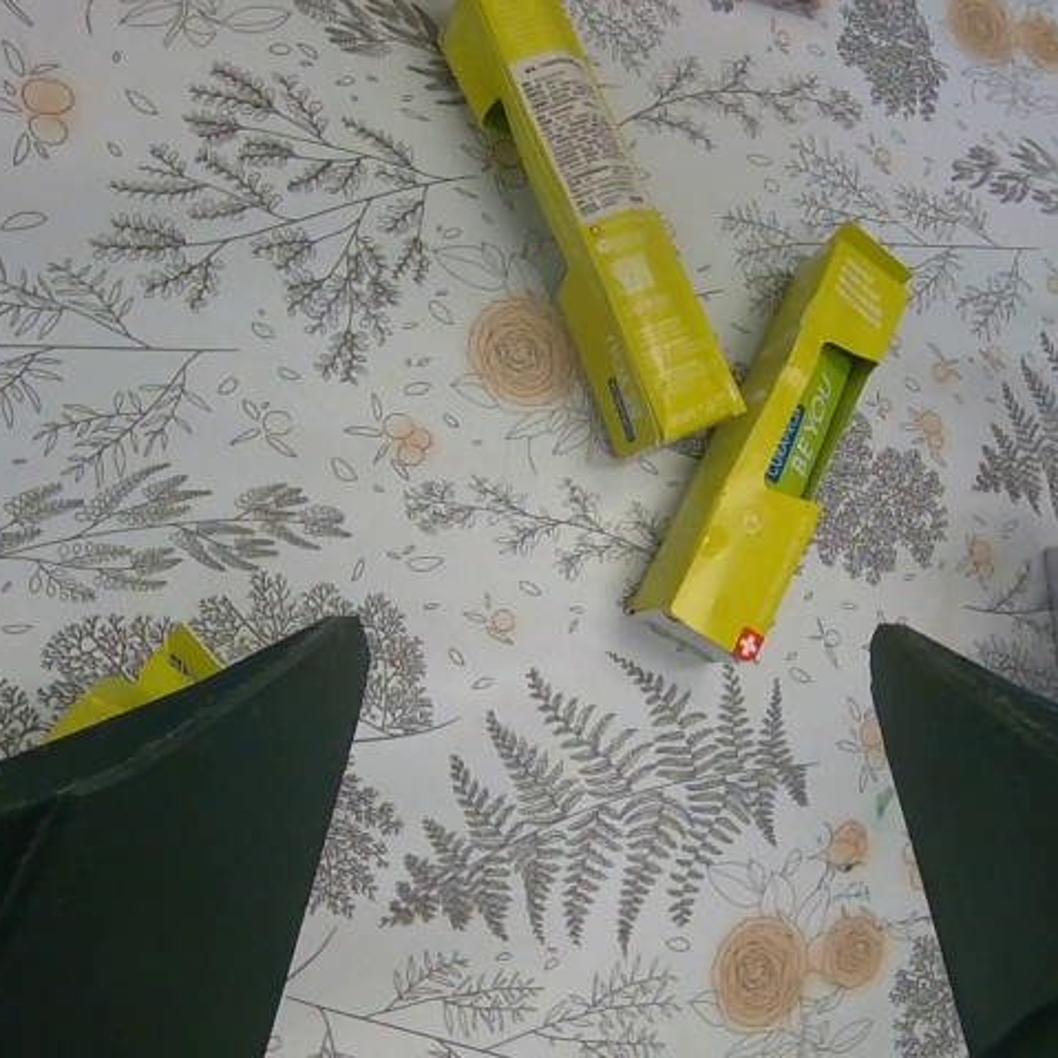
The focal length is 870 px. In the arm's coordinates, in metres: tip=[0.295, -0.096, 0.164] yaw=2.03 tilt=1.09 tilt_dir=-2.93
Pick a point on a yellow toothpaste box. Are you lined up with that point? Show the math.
Yellow toothpaste box: pixel (741, 529)
Spot straight below the gripper: (436, 655)
Offset right in the picture ≈ 0.091 m
Offset up in the picture ≈ 0.041 m
Picture right, in the arm's axes = (cos(yaw), sin(yaw)) = (cos(2.03), sin(2.03)) = (-0.443, 0.896)
Picture up, in the arm's axes = (-sin(yaw), cos(yaw)) = (-0.896, -0.443)
Move = offset right × picture right + offset up × picture up = 0.091 × (-0.443, 0.896) + 0.041 × (-0.896, -0.443) = (-0.077, 0.063) m
Target = tip + move = (0.295, -0.096) + (-0.077, 0.063) = (0.218, -0.033) m
Length of the move = √((-0.077)² + 0.063²) = 0.099 m
Lined up (within 0.02 m)? 0.099 ≥ 0.02, so no
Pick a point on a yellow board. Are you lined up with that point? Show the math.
Yellow board: pixel (182, 661)
Spot straight below the gripper: (436, 655)
Offset right in the picture ≈ -0.074 m
Offset up in the picture ≈ -0.003 m
Picture right, in the arm's axes = (cos(yaw), sin(yaw)) = (cos(2.03), sin(2.03)) = (-0.443, 0.896)
Picture up, in the arm's axes = (-sin(yaw), cos(yaw)) = (-0.896, -0.443)
Move = offset right × picture right + offset up × picture up = -0.074 × (-0.443, 0.896) + (-0.003) × (-0.896, -0.443) = (0.035, -0.065) m
Target = tip + move = (0.295, -0.096) + (0.035, -0.065) = (0.330, -0.161) m
Length of the move = √(0.035² + (-0.065)²) = 0.074 m
Lined up (within 0.02 m)? 0.074 ≥ 0.02, so no
